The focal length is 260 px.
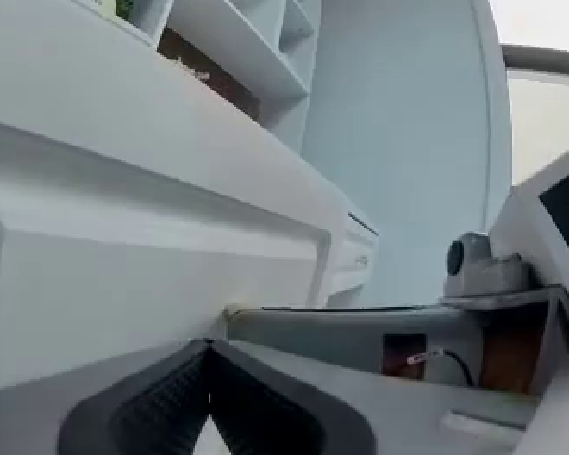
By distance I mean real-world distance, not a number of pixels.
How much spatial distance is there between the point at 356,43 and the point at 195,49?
93.9 cm

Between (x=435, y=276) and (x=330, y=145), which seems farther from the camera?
(x=330, y=145)

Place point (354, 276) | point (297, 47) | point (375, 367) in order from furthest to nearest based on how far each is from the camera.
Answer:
point (297, 47) > point (354, 276) > point (375, 367)

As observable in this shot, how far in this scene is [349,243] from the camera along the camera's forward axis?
1.678 ft

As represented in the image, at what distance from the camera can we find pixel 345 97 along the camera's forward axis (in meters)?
1.299

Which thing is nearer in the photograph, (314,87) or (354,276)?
(354,276)

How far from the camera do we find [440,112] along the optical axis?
1115 millimetres

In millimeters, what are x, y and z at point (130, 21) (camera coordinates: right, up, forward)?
(-363, 543, 478)

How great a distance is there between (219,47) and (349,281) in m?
0.844

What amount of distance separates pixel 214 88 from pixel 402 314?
1.120 metres

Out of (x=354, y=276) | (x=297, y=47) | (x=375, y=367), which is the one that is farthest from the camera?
(x=297, y=47)

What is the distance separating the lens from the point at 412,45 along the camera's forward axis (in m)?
1.178

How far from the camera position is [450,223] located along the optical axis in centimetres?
106.8

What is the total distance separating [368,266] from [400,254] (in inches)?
17.47

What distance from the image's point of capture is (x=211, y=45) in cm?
76.9

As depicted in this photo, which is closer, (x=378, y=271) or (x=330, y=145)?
(x=378, y=271)

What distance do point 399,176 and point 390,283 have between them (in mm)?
462

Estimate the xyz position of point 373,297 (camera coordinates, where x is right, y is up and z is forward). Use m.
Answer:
(0.395, -0.302, 1.157)

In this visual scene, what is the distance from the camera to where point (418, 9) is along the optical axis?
1169 millimetres

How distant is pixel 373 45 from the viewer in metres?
1.262

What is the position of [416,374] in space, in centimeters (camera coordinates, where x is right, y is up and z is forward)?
(4.8, -5.0, 8.5)

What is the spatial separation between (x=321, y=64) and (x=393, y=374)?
5.321ft

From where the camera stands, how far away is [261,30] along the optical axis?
80.6cm
